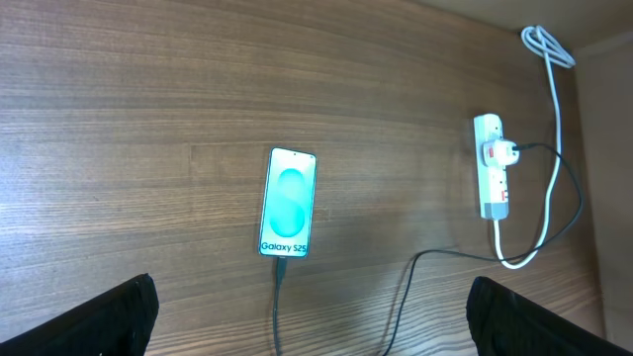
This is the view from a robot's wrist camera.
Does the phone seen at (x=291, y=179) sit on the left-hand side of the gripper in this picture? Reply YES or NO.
YES.

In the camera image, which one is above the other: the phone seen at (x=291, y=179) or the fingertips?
The phone seen at (x=291, y=179).

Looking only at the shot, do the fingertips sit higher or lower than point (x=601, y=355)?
Higher.

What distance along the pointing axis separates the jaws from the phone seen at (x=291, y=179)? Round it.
~33 cm.

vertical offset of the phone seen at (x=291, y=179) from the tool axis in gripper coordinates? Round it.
Down by 12 cm.

